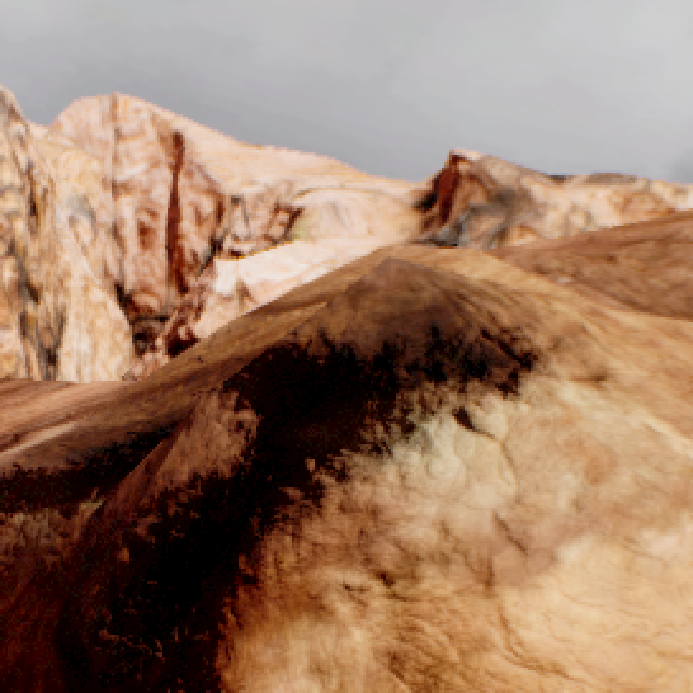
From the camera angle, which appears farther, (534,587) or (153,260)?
(153,260)

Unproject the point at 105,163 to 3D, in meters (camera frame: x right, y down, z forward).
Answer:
(-14.31, -10.34, 49.02)

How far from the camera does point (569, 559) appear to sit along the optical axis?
144 centimetres

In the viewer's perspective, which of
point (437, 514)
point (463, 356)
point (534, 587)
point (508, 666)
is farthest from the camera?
point (463, 356)

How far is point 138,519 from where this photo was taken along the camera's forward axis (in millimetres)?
1989

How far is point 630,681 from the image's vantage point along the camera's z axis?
129 centimetres

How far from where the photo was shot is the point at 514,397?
1.77 meters

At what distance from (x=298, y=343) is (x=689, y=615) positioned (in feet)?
3.66

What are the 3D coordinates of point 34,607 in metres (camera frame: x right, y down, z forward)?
(-1.23, 1.02, 2.95)

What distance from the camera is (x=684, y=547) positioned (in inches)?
56.4

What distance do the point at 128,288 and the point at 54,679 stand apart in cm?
4545

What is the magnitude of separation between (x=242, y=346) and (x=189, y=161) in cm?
4325

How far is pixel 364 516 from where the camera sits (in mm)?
1631

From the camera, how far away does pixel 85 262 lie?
43733 millimetres

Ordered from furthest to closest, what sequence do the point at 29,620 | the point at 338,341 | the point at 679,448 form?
the point at 29,620, the point at 338,341, the point at 679,448

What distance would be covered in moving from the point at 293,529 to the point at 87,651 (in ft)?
2.65

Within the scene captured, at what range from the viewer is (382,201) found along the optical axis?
4315cm

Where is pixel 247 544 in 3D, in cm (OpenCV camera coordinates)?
(-21, 43, 171)

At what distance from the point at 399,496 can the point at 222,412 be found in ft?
1.88

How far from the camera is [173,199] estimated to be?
149 feet

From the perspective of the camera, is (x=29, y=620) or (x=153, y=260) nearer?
(x=29, y=620)

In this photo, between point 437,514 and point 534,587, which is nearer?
point 534,587

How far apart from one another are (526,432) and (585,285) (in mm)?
3361
